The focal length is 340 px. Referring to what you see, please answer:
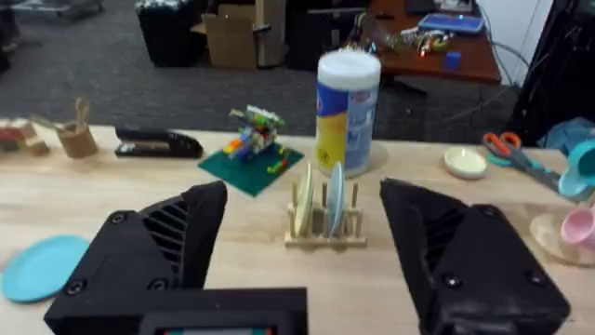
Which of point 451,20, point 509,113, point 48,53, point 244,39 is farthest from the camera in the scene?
point 48,53

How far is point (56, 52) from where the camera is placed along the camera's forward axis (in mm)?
3769

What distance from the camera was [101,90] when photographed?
9.848 feet

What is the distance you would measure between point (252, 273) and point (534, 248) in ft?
1.447

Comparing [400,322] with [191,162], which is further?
[191,162]

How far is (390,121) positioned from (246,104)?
1.143 m

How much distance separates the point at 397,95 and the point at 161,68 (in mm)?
2303

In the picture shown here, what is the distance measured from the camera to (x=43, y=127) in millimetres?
767

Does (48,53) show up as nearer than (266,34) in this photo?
No

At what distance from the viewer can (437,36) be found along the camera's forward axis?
1554 millimetres

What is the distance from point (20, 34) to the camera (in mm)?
4235

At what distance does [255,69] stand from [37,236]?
2977 mm

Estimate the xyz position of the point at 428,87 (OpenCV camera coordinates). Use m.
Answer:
(1.105, -0.653, 2.973)

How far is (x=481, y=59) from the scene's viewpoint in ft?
4.759

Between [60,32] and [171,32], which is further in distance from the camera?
[60,32]

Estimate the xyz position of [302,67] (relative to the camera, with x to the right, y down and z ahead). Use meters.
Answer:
(0.010, -0.932, 3.332)

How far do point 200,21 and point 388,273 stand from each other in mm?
3633

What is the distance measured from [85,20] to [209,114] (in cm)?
347.3

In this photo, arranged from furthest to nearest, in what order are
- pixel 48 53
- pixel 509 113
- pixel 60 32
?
pixel 60 32
pixel 48 53
pixel 509 113

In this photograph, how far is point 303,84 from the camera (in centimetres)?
307.6

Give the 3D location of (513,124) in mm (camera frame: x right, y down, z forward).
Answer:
(1520, -275, 2435)

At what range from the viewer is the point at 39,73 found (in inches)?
130.92

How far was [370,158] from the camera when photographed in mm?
724
